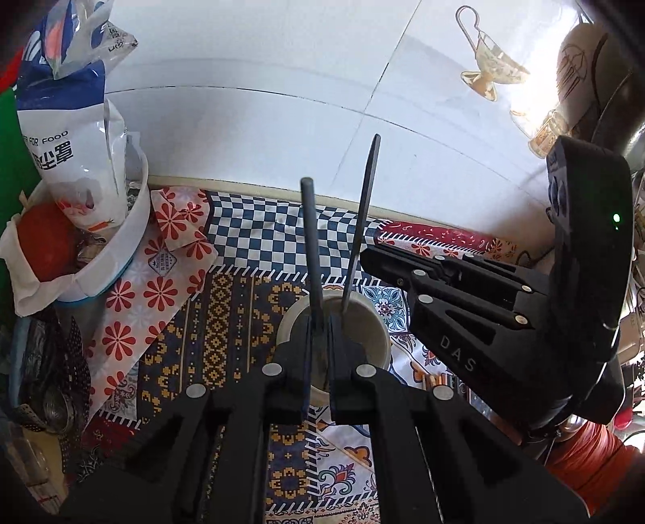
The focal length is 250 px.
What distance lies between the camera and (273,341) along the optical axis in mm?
253

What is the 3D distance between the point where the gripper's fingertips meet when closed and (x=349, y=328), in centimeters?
9.0

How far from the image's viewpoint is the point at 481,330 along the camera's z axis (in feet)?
0.277

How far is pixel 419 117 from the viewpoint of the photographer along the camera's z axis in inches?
8.43

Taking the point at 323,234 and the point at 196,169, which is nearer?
the point at 196,169

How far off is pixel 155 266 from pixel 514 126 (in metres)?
0.462

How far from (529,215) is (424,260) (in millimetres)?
383

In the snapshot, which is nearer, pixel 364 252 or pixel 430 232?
pixel 364 252

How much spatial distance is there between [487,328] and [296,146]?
245 millimetres

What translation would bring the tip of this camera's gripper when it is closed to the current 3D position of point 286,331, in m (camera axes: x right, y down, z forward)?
(-0.027, 0.018, 0.043)

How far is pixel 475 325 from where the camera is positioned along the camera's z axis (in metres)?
0.087

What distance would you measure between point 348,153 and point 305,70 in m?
0.109

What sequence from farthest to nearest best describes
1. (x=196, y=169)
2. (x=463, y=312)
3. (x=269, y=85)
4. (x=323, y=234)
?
(x=323, y=234) → (x=196, y=169) → (x=269, y=85) → (x=463, y=312)

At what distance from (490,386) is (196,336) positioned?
10.10 inches

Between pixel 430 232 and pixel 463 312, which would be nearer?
pixel 463 312

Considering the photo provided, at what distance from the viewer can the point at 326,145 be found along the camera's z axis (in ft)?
0.820

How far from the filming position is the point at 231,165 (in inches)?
10.40

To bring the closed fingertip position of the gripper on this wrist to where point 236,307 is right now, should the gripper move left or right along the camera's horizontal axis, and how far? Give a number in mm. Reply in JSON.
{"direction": "left", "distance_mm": 96}

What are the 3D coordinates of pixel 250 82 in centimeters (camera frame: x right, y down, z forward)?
(-6.6, -16.3, 17.8)

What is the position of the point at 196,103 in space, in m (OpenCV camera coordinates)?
(-0.126, -0.155, 0.188)

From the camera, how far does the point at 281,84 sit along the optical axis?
0.184 meters

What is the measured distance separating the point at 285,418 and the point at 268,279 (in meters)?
0.230

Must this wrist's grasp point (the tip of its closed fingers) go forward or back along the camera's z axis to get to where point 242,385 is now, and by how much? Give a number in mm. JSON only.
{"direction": "back", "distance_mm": 63}

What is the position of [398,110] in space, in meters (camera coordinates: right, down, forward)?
(0.076, -0.150, 0.209)

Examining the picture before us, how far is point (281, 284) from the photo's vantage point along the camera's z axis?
0.288 metres

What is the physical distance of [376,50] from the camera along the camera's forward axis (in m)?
0.154

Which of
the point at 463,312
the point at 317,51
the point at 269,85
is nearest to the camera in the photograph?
the point at 463,312
